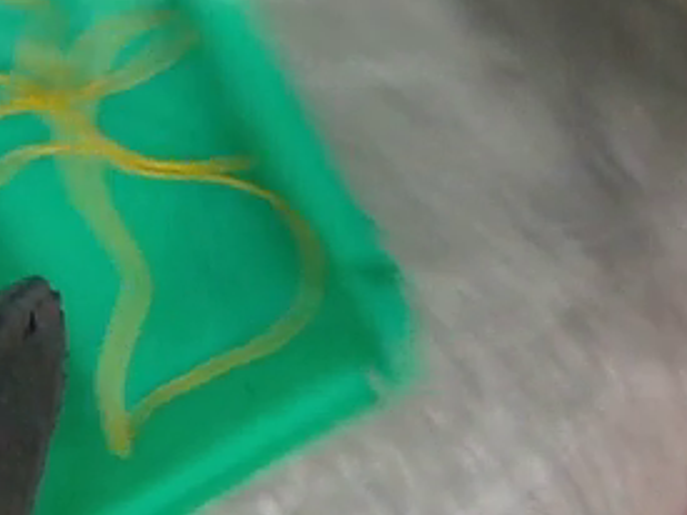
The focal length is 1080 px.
[INFO] range to the surface at column 363, row 76: 33.0 cm.
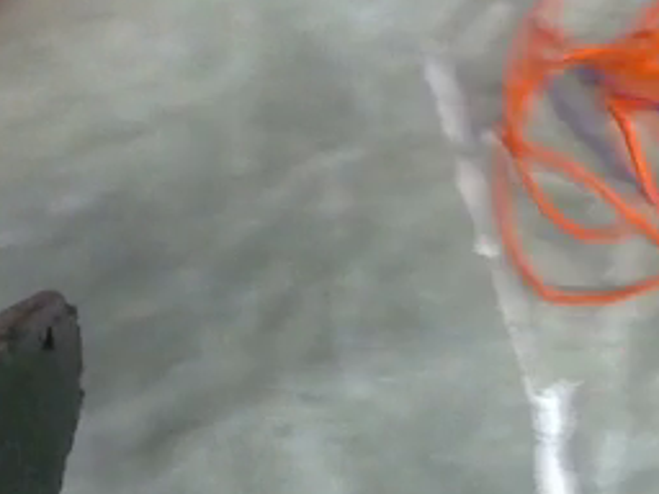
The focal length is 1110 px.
[INFO] range to the surface at column 142, row 271: 21.9 cm.
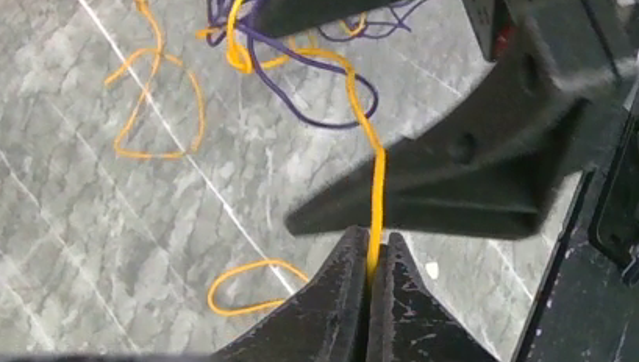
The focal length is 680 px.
[INFO] range to the surface at column 475, row 203: 19.4 cm.
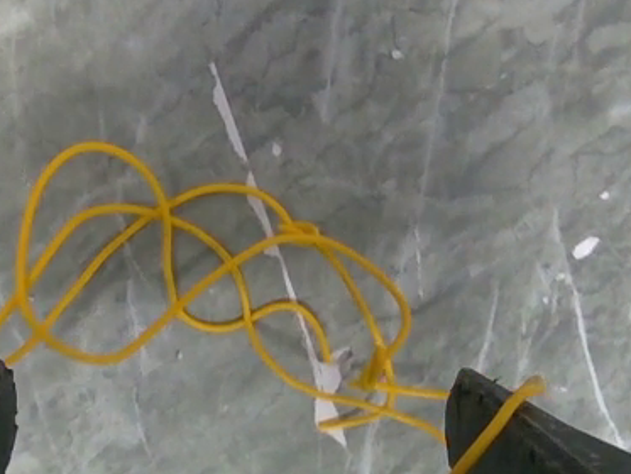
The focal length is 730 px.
[INFO] range to the surface at column 466, row 4: 18.1 cm.
